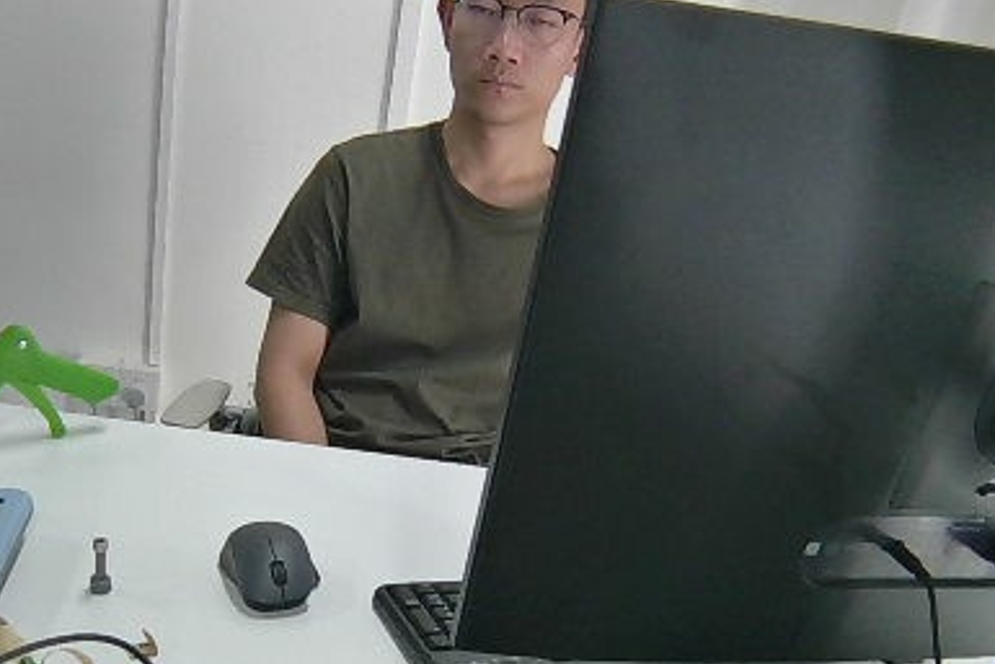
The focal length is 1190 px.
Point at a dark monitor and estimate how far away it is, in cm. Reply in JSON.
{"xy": [828, 251], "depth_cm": 53.0}
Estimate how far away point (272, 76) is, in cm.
222.4
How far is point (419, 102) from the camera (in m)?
2.228
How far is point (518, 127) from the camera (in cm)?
144.8
